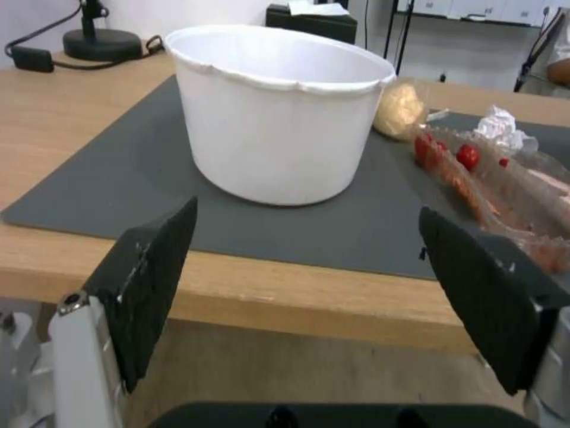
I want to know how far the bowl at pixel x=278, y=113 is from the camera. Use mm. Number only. 221
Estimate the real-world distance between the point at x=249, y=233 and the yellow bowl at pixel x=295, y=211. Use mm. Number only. No yellow bowl in view
